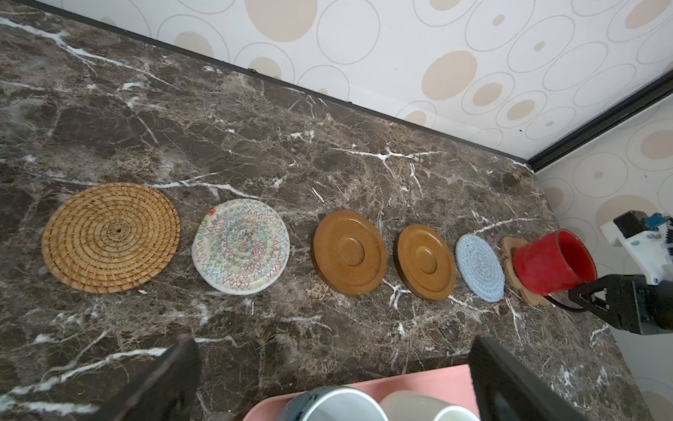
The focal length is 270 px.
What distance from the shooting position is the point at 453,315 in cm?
41.0

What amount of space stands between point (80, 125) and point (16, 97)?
0.198 ft

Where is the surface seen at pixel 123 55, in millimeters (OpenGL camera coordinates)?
(-283, 193, -354)

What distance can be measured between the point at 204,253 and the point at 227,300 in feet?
0.173

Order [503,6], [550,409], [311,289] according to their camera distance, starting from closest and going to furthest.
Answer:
[550,409], [311,289], [503,6]

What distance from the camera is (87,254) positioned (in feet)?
0.824

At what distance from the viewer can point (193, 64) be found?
0.396 m

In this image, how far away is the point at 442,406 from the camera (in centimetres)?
25.0

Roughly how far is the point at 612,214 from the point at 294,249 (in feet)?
2.470

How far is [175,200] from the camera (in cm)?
30.8

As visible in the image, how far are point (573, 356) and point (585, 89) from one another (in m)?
0.507

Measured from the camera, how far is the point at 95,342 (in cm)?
23.4

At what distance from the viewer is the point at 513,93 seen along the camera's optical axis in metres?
0.581

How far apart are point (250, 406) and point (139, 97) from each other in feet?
1.168

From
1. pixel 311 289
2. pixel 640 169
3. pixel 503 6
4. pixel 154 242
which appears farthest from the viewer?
pixel 640 169

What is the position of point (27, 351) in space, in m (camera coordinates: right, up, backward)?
(-0.240, -0.102, -0.215)

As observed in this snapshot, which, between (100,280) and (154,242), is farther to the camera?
(154,242)

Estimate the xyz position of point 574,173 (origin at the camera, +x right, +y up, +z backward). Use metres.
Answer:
(0.614, 0.091, -0.707)

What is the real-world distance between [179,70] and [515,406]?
18.57 inches

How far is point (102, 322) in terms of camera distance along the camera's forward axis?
0.241 m

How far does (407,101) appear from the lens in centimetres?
57.3

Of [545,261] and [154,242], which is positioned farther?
[545,261]

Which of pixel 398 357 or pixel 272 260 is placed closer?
pixel 272 260
